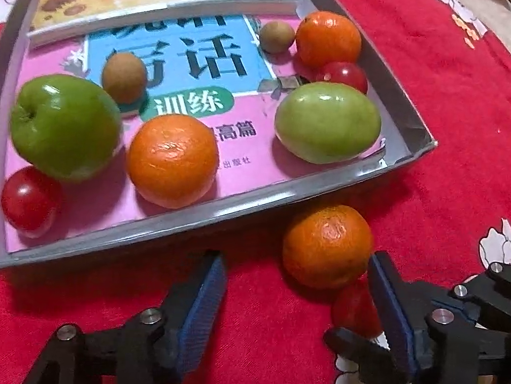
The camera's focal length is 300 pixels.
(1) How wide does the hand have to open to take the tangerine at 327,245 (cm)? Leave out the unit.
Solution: 4
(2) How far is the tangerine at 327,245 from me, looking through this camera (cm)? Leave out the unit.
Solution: 12
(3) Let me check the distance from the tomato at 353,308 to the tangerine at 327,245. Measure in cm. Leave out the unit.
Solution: 4
